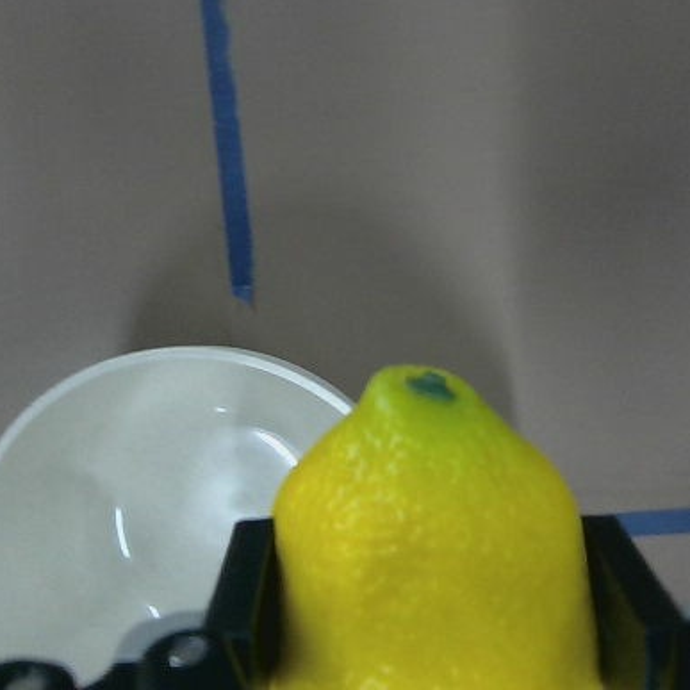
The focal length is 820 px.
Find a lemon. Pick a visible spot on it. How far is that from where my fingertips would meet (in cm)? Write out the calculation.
Where the fingertips would meet: at (426, 566), depth: about 16.0 cm
Lemon: at (434, 555), depth: about 12.7 cm
Ahead = object depth - fingertip depth = 12.7 - 16.0 = -3.3 cm
Right of the fingertips: about -0.1 cm
Down from the fingertips: about -1.4 cm
Straight-line distance = sqrt(ahead^2 + right^2 + down^2) = sqrt((-3.3)^2 + (-0.1)^2 + (-1.4)^2) = 3.6 cm
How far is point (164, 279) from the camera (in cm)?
31.7
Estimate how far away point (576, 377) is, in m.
0.310
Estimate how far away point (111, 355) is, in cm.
32.3
